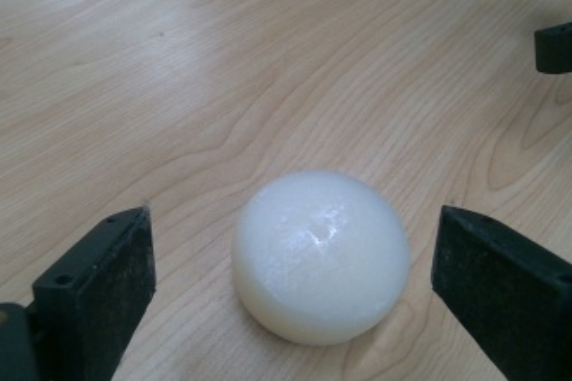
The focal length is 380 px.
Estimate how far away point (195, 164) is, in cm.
19.2
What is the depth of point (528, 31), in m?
0.258
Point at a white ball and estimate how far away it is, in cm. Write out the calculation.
Location: (323, 247)
Opposite edges: (233, 257), (409, 257)
Size in the image = 409 - 233 = 176 px
Actual size ≈ 6.3 cm
Depth = focal length * actual size / size in the image = 380 * 6.3 / 176 = 13.6 cm
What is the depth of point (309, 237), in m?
0.131
